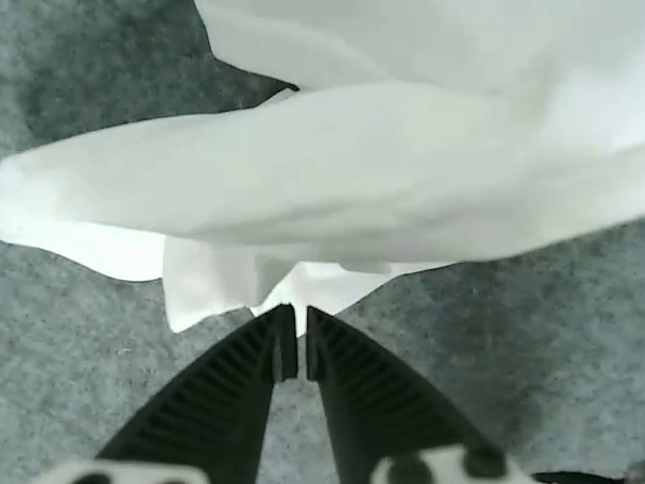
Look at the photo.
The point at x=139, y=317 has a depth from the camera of nineteen centimetres.
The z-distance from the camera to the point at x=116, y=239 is seventeen centimetres.
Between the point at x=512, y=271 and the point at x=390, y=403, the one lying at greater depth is the point at x=512, y=271.
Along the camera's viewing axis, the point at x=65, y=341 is nineteen centimetres out.
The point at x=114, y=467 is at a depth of seven centimetres.
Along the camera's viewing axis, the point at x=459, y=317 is nineteen centimetres out.
